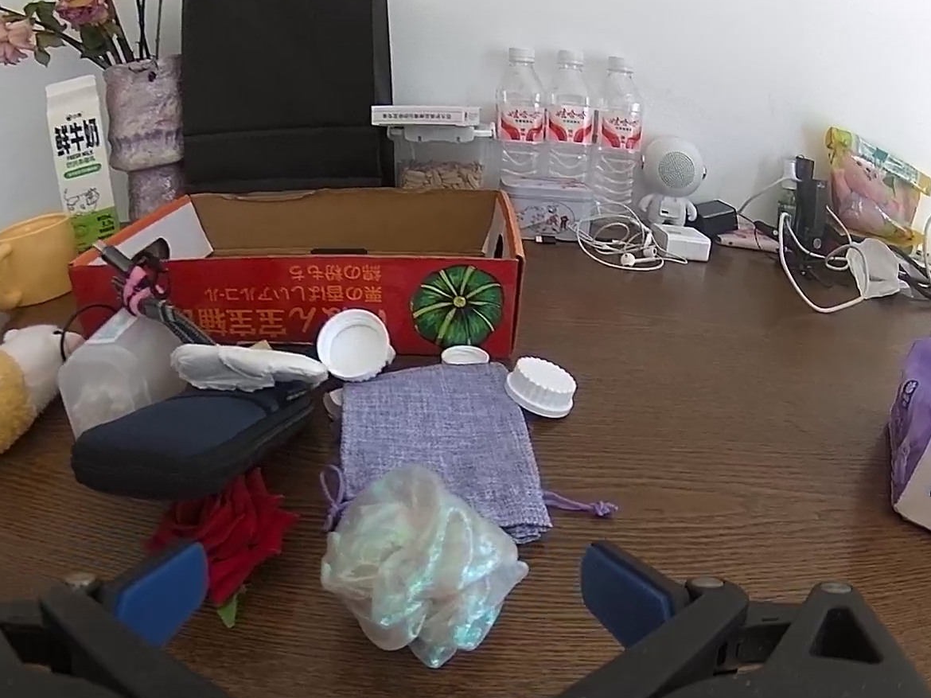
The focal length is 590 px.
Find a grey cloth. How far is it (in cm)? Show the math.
Position in the image: (454, 421)
Edges: (340, 458), (533, 452)
Apparent size = sqrt((533 - 340)^2 + (458 - 452)^2) = 193 px
Physical size ≈ 9.7 cm
Distance from the camera = focal length * physical size / apparent size = 590 * 9.7 / 193 = 29.7 cm
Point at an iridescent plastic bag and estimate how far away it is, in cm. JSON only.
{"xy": [423, 572], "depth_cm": 17.5}
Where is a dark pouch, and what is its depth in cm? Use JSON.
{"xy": [185, 446], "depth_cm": 20.8}
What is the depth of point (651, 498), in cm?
27.2
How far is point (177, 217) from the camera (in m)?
0.550
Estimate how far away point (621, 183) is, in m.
0.677
